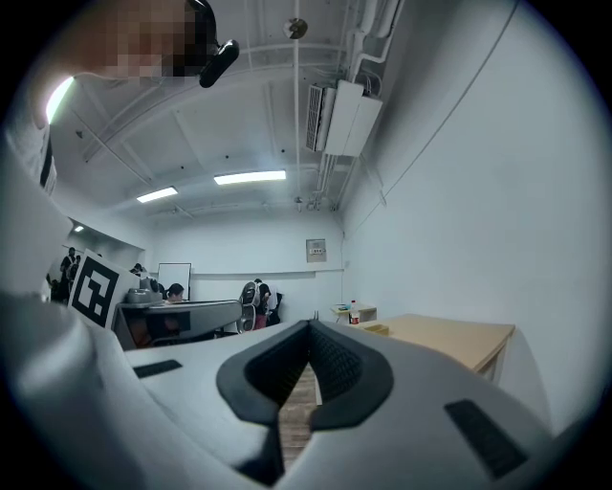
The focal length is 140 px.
**Question:** depth of point column 312, row 225
(in m) Tell me briefly.
**Answer:** Maybe 3.49 m.

**Question:** Depth reading at point column 203, row 296, in m? Tell me briefly.
**Answer:** It's 3.00 m away.

**Question:** What's the spatial distance between point column 340, row 189 and point column 413, row 178, in m? Tell me briefly.
**Answer:** Around 2.05 m.

**Question:** Next: depth of point column 235, row 220 minus depth of point column 413, row 178. (in m) Tell me briefly.
**Answer:** 2.27 m farther.

**Question:** Depth to point column 340, row 189, please. (in m) Tell me briefly.
**Answer:** Roughly 3.07 m from the viewpoint.

